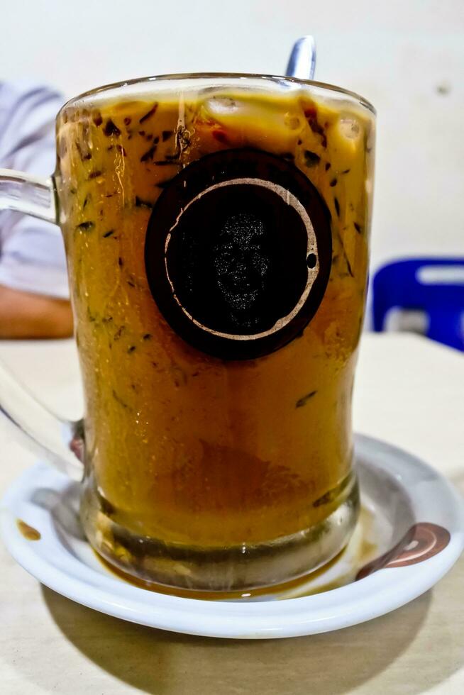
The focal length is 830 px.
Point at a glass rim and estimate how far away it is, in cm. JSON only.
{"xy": [224, 76], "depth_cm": 20.8}
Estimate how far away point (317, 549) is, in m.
0.24
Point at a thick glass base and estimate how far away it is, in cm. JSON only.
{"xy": [221, 560], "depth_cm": 22.3}
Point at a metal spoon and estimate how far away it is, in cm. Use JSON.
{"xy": [302, 59], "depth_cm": 26.3}
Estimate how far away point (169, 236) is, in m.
0.21
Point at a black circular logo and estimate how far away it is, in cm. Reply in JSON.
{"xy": [238, 254], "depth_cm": 21.2}
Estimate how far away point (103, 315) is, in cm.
23.1
